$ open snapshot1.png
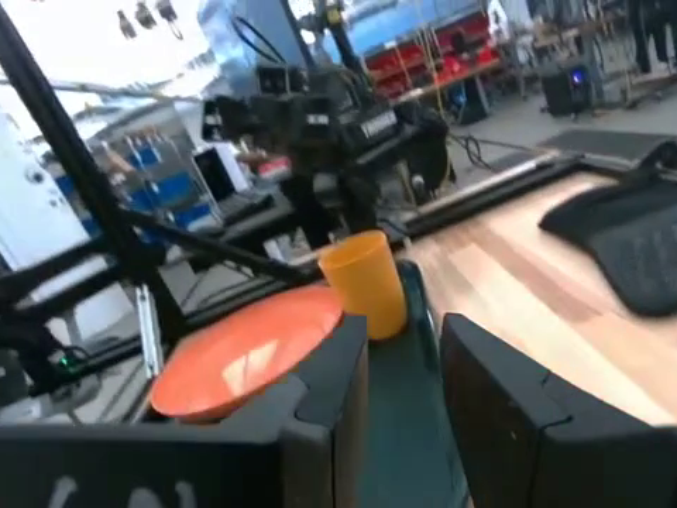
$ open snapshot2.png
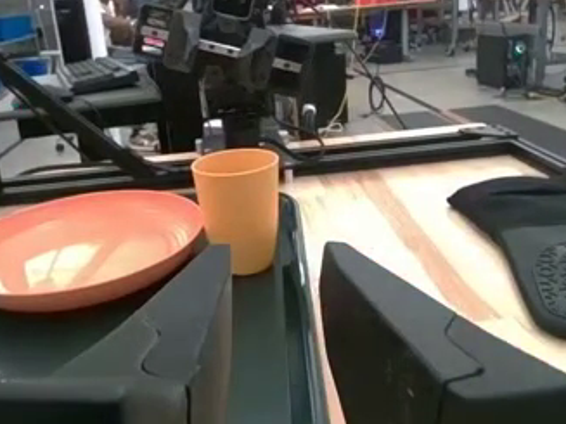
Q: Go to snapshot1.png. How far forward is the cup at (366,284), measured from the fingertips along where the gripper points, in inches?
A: around 13.3 inches
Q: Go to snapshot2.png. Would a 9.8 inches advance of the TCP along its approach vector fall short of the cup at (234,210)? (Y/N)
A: Y
